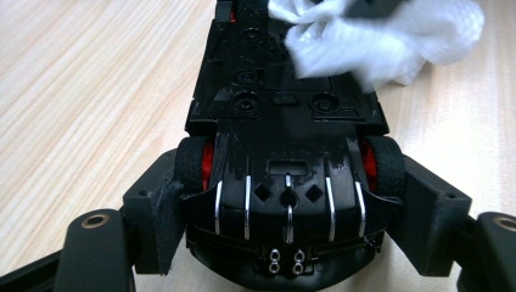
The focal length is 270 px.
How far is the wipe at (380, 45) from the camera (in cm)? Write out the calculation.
Physical span ≈ 7.6 cm
Edge pixels: (285, 45), (474, 45)
Span in pixels = 474 − 285 = 189 px
Depth = focal length × physical span ÷ span in pixels = 270 × 7.6 ÷ 189 = 10.9 cm
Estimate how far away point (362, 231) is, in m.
0.067
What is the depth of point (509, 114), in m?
0.117
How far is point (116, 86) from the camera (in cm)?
16.3
